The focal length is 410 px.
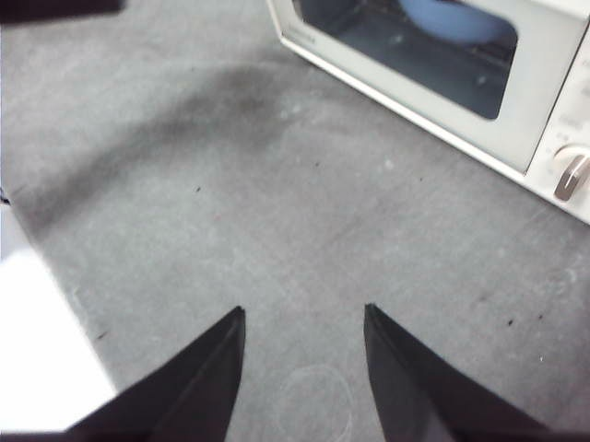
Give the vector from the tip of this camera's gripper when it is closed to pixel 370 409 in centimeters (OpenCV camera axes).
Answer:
(4.6, 10.3, 16.9)

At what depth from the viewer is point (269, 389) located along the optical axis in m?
0.311

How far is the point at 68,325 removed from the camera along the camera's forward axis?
1.211 ft

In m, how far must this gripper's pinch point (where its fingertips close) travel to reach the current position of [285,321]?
0.219

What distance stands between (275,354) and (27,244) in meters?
0.288

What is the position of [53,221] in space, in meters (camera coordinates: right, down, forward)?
(-0.257, 0.002, 0.432)

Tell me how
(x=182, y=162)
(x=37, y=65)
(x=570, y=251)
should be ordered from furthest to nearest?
(x=37, y=65) > (x=182, y=162) > (x=570, y=251)

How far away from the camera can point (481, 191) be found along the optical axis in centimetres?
35.9

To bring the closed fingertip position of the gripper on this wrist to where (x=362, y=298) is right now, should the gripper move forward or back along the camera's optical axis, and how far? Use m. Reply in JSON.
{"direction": "forward", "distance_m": 0.210}

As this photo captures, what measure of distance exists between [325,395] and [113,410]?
25.3 centimetres

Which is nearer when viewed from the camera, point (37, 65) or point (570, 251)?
point (570, 251)

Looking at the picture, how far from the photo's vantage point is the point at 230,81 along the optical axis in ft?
1.599

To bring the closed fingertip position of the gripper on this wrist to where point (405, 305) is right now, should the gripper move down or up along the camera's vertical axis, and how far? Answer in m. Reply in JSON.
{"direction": "down", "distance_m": 0.037}

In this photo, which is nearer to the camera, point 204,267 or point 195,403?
point 195,403

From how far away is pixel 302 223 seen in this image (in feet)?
1.238

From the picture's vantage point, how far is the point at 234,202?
40.3 centimetres

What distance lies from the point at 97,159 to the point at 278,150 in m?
0.208

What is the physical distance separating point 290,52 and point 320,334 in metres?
0.333

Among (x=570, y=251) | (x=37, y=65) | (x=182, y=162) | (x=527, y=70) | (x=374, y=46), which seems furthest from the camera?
(x=37, y=65)

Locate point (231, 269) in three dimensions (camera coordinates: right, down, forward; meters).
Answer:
(-0.062, 0.044, 0.368)

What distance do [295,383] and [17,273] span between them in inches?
11.71

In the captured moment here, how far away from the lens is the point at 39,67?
0.574 metres

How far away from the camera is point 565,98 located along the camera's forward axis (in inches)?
9.45

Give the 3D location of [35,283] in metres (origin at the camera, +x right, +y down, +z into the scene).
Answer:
(-0.254, 0.061, 0.398)

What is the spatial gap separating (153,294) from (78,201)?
15.2 cm

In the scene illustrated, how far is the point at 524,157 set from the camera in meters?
0.307

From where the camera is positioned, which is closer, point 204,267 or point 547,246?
point 547,246
